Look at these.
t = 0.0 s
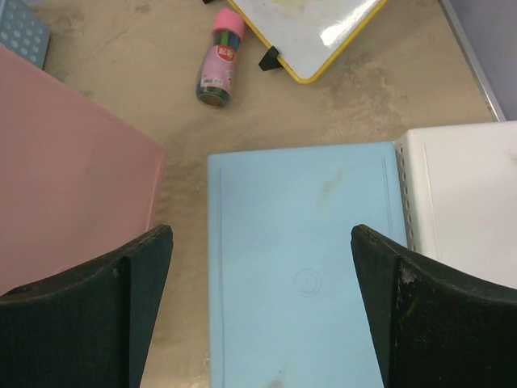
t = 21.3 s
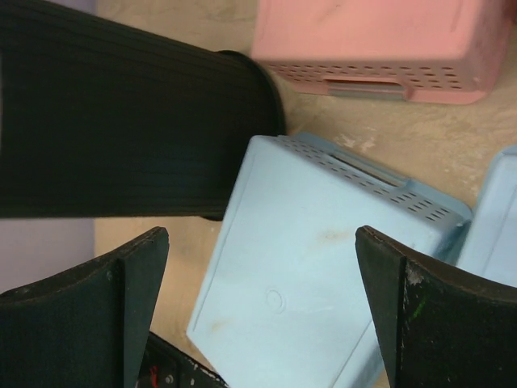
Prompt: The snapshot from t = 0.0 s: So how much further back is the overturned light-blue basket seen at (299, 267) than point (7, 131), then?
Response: 0.123 m

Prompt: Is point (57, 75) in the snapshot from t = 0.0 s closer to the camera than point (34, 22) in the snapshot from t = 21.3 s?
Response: No

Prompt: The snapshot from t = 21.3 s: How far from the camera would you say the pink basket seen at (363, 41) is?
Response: 0.240 m

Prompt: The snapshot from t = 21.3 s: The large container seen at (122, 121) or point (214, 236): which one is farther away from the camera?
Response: Point (214, 236)

